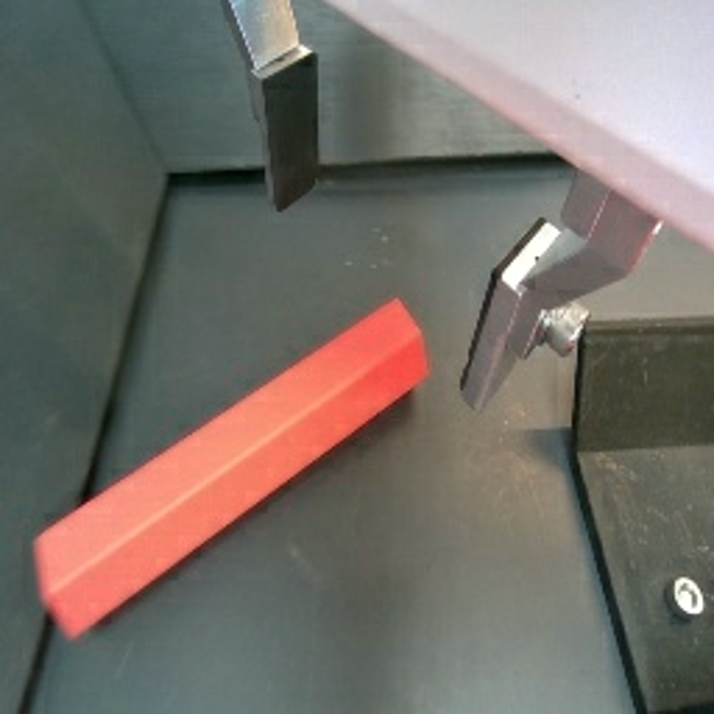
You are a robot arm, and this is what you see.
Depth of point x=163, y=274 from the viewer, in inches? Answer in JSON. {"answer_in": 9.4}
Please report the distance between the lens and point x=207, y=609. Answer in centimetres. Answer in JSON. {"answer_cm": 16.3}
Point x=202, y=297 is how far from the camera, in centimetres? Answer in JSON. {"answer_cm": 23.1}
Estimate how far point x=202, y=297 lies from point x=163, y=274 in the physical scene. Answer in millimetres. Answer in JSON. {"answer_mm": 27}
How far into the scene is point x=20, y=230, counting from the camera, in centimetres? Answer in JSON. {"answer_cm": 18.8}
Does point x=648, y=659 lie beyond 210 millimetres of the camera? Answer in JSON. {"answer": false}
